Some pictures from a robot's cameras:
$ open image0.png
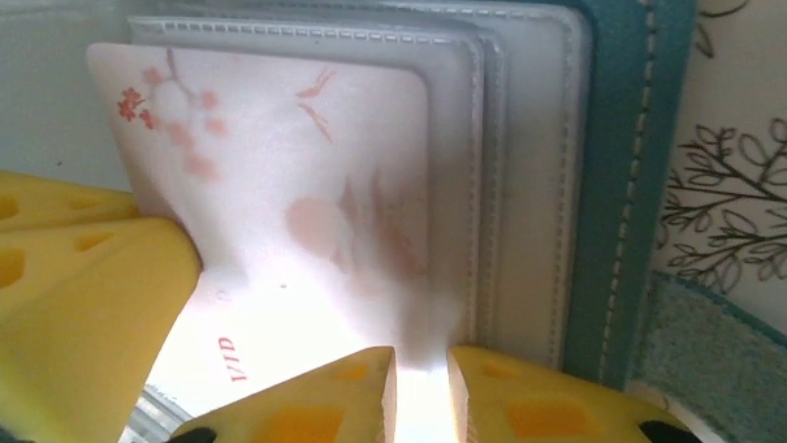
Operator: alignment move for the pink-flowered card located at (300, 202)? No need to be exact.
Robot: left 2 cm, then up 3 cm
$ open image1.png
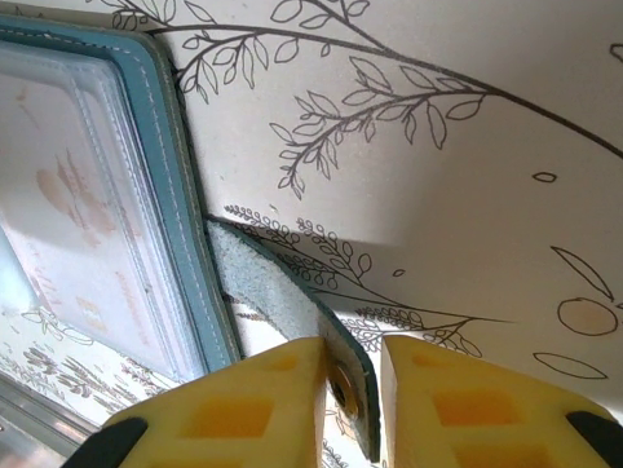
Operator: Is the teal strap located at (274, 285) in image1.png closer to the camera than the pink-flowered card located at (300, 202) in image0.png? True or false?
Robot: false
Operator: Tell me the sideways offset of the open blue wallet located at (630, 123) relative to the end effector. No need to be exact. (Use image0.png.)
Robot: right 2 cm
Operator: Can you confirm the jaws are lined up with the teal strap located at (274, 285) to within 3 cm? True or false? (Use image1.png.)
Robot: true
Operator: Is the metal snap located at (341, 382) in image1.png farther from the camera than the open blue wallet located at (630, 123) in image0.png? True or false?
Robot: true
